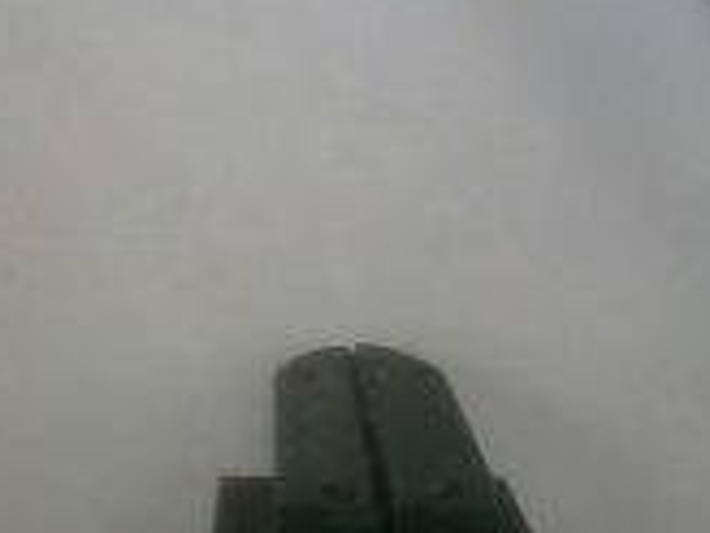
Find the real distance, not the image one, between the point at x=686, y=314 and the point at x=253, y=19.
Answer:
Around 6.5 cm, point to point.
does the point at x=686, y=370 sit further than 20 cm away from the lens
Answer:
no
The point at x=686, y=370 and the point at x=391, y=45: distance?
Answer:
5.4 cm
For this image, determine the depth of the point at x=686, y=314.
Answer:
I'd say 11.7 cm.
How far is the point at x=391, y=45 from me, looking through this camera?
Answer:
Maybe 12.3 cm.
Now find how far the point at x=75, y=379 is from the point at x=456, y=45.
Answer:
Just about 6.3 cm.
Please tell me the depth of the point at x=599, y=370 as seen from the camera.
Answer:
11.5 cm or so.
